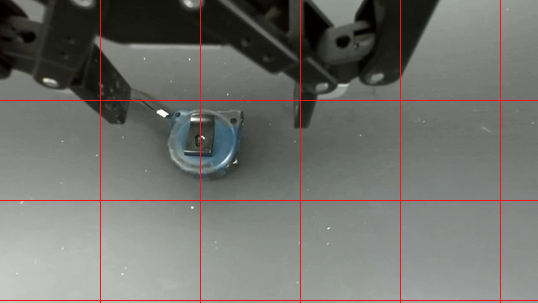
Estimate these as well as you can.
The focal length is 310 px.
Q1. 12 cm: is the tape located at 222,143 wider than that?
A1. No

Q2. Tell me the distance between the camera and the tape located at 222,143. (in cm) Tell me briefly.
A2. Looks like 26.0 cm.

